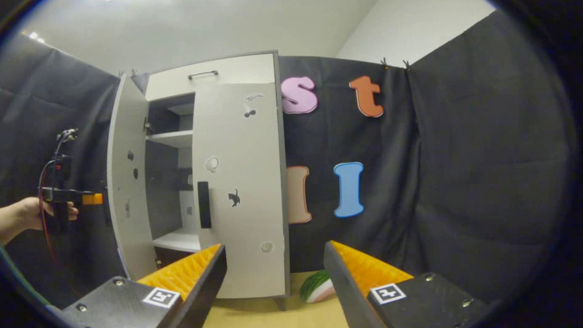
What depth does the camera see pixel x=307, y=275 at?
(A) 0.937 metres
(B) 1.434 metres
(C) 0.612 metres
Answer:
(A) 0.937 metres
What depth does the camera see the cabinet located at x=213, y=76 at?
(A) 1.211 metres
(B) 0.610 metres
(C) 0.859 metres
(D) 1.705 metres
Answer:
(B) 0.610 metres
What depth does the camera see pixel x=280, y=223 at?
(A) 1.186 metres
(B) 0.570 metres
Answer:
(B) 0.570 metres
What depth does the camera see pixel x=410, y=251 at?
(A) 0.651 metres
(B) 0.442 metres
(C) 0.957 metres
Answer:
(C) 0.957 metres
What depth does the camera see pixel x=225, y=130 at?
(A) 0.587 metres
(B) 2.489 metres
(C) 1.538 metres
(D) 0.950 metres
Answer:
(A) 0.587 metres
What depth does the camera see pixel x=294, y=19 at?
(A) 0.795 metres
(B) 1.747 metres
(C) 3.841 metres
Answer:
(B) 1.747 metres
